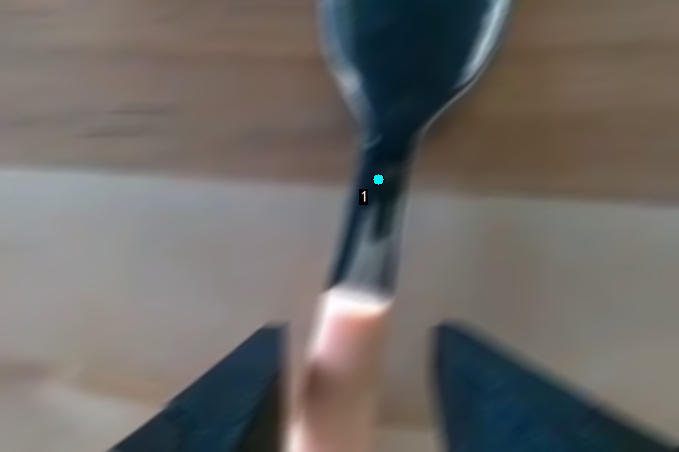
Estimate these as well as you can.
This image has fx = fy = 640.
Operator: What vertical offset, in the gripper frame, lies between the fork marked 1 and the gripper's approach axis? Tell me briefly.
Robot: About 31mm up.
